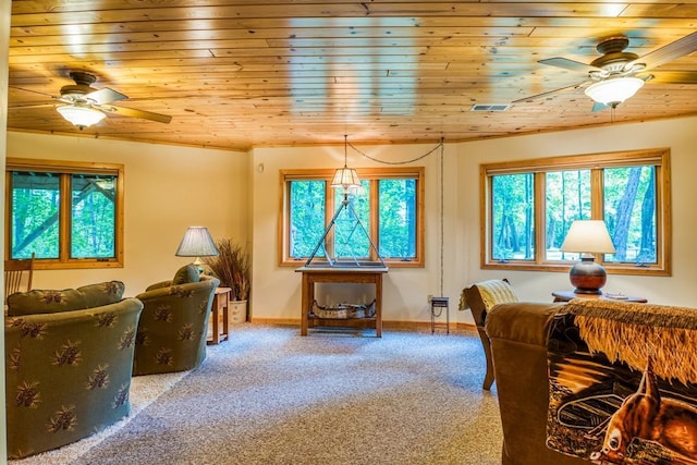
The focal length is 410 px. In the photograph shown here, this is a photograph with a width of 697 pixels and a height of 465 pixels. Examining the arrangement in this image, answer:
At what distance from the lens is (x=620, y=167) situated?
4359 millimetres

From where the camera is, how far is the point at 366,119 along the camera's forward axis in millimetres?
4328

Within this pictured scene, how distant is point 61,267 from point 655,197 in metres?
6.76

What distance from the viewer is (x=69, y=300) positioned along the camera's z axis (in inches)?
91.2

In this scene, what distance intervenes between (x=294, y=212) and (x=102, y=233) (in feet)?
7.98

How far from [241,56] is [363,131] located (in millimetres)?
2200

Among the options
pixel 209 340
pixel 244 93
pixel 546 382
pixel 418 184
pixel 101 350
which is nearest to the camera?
pixel 546 382

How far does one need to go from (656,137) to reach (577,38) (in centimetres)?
241

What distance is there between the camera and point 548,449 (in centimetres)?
167

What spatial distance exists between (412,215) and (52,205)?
4.48 meters

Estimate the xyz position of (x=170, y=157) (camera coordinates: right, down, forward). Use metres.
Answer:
(-2.39, -1.01, 5.43)

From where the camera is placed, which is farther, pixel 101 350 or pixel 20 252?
pixel 20 252

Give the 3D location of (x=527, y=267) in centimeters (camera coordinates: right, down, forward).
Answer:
(212, 41, 479)

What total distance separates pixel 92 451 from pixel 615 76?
3.78 m

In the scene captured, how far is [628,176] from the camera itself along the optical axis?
4359mm

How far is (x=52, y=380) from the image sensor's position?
2148 millimetres

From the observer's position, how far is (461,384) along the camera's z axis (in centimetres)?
317

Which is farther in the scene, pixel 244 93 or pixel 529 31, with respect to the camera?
pixel 244 93

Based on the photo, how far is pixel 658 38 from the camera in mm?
2535

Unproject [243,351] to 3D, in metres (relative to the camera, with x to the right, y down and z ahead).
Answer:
(-1.06, 1.20, 4.09)

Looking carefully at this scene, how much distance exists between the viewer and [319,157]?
5434 millimetres

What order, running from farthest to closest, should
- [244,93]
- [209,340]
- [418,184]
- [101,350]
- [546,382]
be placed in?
[418,184], [209,340], [244,93], [101,350], [546,382]

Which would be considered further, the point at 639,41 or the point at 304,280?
the point at 304,280
